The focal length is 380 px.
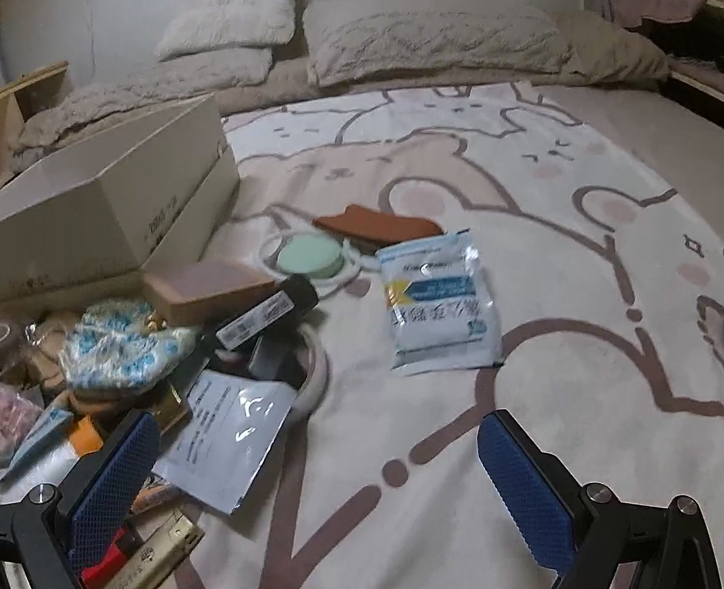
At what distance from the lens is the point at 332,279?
0.268m

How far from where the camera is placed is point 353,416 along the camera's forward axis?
0.184m

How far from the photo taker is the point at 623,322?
0.208 meters

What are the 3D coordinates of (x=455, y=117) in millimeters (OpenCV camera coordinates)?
(157, -283, 548)

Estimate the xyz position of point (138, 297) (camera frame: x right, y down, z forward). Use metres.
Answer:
(-0.149, 0.001, 0.220)

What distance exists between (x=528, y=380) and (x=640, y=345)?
92mm

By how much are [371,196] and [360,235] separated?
0.335 feet

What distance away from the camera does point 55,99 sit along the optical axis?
3.176ft

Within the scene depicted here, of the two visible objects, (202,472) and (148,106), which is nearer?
(202,472)

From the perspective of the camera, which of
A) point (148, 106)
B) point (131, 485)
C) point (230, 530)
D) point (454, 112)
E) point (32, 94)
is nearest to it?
point (131, 485)

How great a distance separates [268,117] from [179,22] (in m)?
0.527

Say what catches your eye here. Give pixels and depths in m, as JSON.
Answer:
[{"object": "blanket", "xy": [440, 525], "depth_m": 0.135}, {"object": "green round compact", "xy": [312, 260], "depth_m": 0.279}, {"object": "gold box", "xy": [148, 568], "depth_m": 0.113}, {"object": "brown pouch", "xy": [379, 224], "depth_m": 0.296}, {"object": "silver packet", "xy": [233, 440], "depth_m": 0.153}]

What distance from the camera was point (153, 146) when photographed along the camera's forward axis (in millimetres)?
239

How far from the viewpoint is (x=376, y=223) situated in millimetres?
297

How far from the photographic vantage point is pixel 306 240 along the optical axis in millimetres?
301

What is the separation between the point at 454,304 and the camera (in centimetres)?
22.2

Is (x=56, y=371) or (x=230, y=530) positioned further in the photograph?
(x=56, y=371)

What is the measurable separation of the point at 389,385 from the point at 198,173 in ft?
0.883
